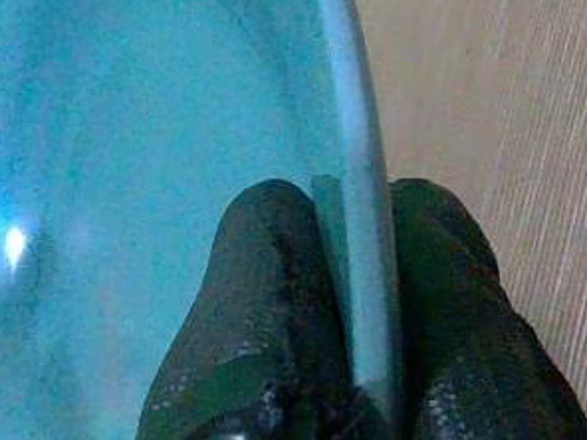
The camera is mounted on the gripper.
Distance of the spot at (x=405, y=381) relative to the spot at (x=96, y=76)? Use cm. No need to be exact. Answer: about 13 centimetres
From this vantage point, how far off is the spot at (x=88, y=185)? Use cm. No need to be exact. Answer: about 19 centimetres
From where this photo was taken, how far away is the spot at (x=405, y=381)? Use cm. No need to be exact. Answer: about 7 centimetres
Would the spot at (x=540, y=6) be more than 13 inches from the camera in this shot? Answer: no
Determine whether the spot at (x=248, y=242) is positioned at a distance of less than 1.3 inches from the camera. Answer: no
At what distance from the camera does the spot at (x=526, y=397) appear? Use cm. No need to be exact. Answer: about 6 centimetres
